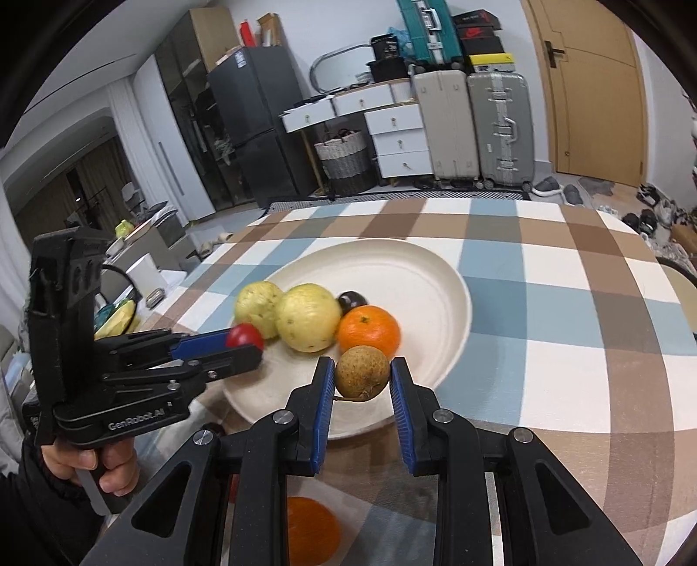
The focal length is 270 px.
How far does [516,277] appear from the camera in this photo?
0.218 m

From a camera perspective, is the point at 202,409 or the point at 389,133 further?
the point at 389,133

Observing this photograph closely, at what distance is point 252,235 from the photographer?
0.480 metres

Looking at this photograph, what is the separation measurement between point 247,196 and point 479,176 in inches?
92.04

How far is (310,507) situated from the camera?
102mm

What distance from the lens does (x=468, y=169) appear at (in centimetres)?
157.3

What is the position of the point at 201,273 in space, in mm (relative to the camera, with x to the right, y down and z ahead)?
(-290, -50, 423)

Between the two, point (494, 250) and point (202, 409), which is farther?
point (494, 250)

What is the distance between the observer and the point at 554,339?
0.160 metres

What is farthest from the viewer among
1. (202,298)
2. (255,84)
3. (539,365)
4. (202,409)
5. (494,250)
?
(255,84)

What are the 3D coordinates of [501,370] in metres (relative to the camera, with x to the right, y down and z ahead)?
(0.095, 0.047, 0.159)

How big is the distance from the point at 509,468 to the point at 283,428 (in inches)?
2.68

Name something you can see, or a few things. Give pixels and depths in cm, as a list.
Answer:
- brown longan (361, 374): 11.5 cm
- orange (369, 336): 17.0 cm

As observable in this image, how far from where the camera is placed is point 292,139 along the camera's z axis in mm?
1823

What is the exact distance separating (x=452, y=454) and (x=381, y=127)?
1.898 meters

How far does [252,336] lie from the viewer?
0.595 feet

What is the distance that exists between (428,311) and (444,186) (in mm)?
1805

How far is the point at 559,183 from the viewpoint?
1648 mm
